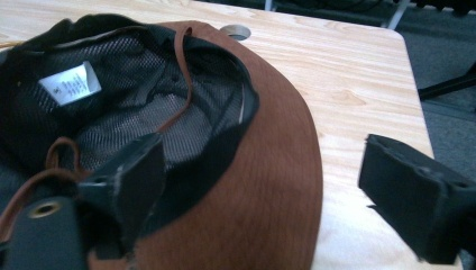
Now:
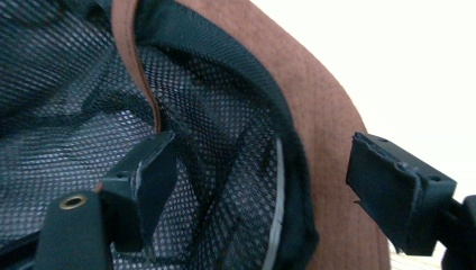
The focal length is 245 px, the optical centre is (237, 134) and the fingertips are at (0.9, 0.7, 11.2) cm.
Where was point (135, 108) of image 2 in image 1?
[175, 92]
